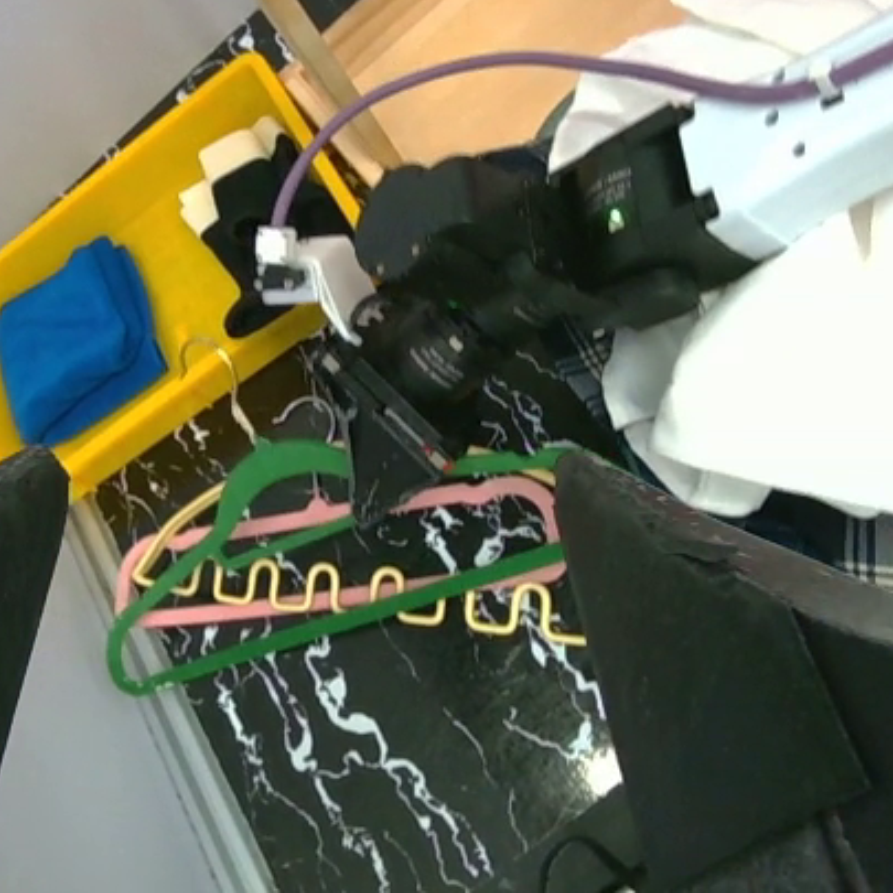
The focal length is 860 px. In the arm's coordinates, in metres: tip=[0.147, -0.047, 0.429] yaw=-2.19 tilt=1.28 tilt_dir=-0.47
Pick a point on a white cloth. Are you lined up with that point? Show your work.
White cloth: at (845, 375)
Where the gripper would land, going straight down: (631, 646)
Offset right in the image ≈ 0.114 m
Offset up in the image ≈ 0.090 m
Image right, in the arm's axes = (cos(yaw), sin(yaw)) = (cos(-2.19), sin(-2.19)) = (-0.580, -0.814)
Image up, in the arm's axes = (-sin(yaw), cos(yaw)) = (0.814, -0.580)
Move = offset right · image right + offset up · image up = 0.114 · (-0.580, -0.814) + 0.090 · (0.814, -0.580) = (0.007, -0.145) m
New position = tip + move = (0.147, -0.047) + (0.007, -0.145) = (0.154, -0.192) m
Distance to move = √(0.007² + (-0.145)²) = 0.145 m
Lined up (within 0.02 m)? 0.145 ≥ 0.02, so no
